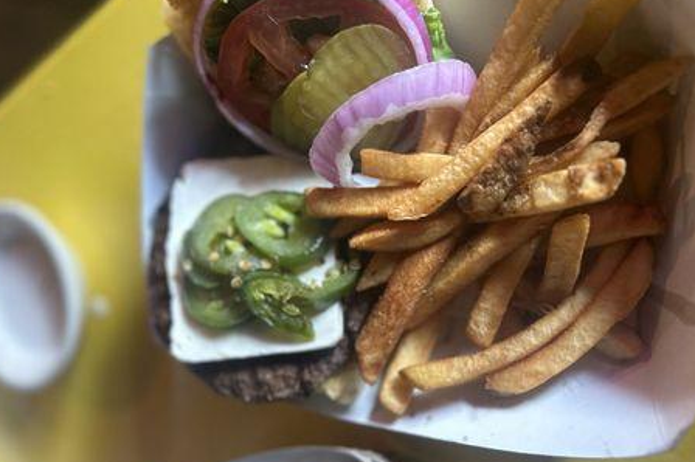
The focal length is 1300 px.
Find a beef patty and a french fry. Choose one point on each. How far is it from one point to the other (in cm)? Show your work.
Beef patty: at (261, 368), depth ≈ 52.6 cm
French fry: at (522, 338), depth ≈ 48.7 cm
Offset across the image ≈ 10.3 cm
Depth offset = 52.6 - 48.7 = 3.9 cm
Straight-line distance = √(offset across the image² + depth offset²) = √(10.3² + 3.9²) = 11.0 cm
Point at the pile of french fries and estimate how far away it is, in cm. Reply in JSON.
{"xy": [522, 196], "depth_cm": 47.0}
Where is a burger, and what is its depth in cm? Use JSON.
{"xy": [290, 67], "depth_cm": 51.6}
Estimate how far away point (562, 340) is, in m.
0.486
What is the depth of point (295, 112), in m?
0.520
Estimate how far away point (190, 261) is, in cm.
52.9
